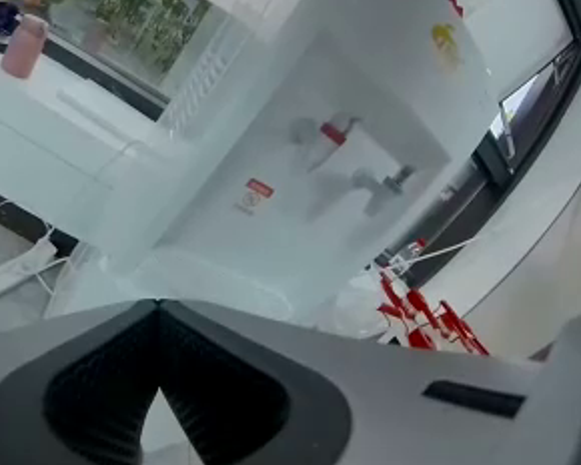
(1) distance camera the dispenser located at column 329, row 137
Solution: around 27.4cm
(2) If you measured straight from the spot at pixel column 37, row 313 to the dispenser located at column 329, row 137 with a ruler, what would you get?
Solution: around 69.2cm
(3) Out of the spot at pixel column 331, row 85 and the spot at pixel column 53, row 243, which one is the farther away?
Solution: the spot at pixel column 53, row 243
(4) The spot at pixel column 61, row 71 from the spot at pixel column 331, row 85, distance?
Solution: around 75.5cm
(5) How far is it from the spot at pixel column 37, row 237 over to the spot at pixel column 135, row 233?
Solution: around 55.3cm
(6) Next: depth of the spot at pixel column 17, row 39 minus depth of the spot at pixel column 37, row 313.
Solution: around -17.1cm
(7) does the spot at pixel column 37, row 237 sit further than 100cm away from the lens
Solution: nope
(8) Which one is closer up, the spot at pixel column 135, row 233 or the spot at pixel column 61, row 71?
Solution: the spot at pixel column 135, row 233
